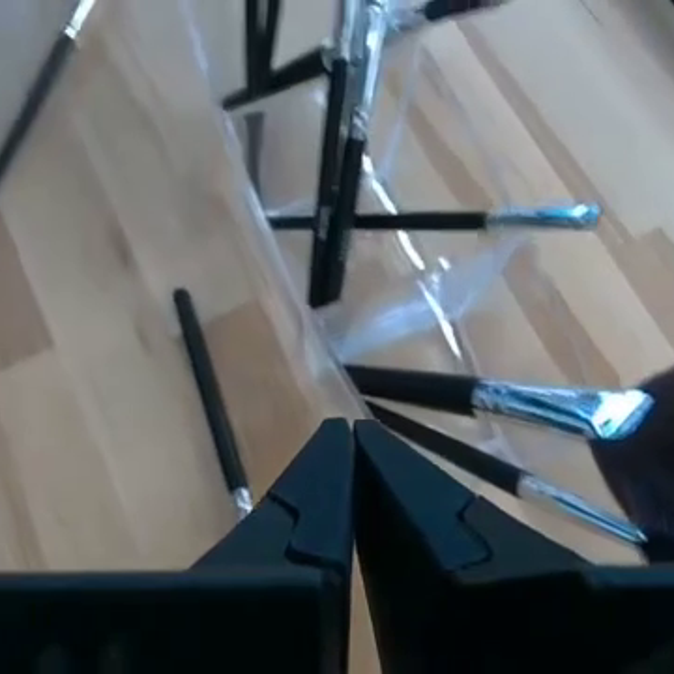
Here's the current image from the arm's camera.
in my own camera frame should I move up or down so I'm pointing straight at the slim black makeup brush seen at (68, 40)
Go up.
State whether the slim black makeup brush seen at (68, 40) appears left or right of the gripper.
Left, that's it.
How far ahead along the tool axis is the slim black makeup brush seen at (68, 40) from the TCP? Answer in inches.
The slim black makeup brush seen at (68, 40): 8 inches.
